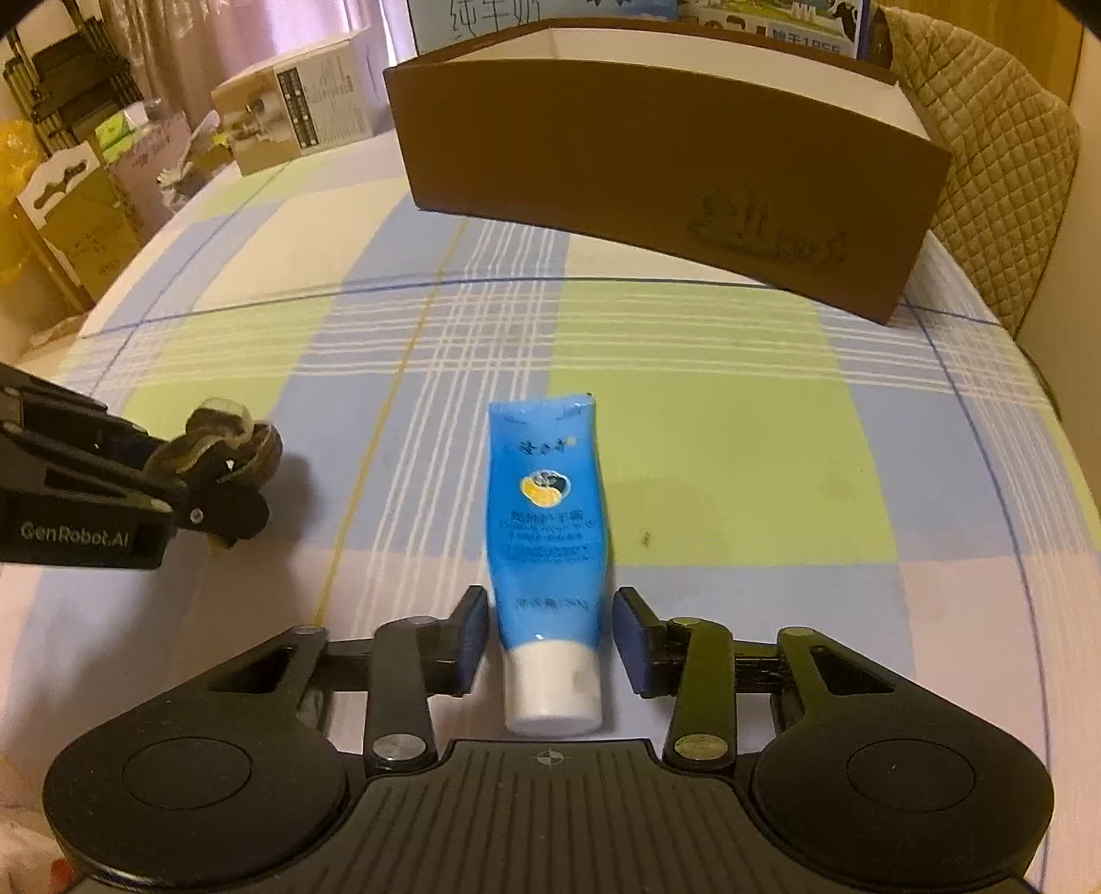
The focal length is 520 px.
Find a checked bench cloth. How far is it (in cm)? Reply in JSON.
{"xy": [723, 468], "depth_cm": 20.3}
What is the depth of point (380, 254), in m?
0.323
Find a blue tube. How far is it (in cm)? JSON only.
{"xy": [546, 550], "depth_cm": 15.0}
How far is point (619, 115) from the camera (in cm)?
22.7
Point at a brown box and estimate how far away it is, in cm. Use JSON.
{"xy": [660, 172], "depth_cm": 24.7}
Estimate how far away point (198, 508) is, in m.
0.151
